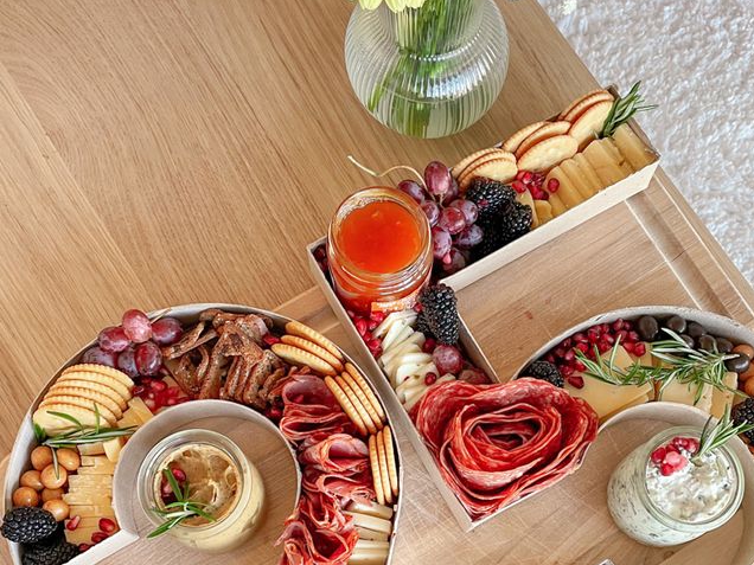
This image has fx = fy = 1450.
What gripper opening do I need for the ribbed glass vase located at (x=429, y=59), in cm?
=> Approximately 9.6 cm.
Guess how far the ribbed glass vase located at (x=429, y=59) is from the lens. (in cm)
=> Approximately 82.9 cm.
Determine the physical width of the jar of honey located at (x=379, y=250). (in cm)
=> Approximately 5.6 cm.
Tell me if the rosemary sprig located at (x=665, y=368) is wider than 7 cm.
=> No.
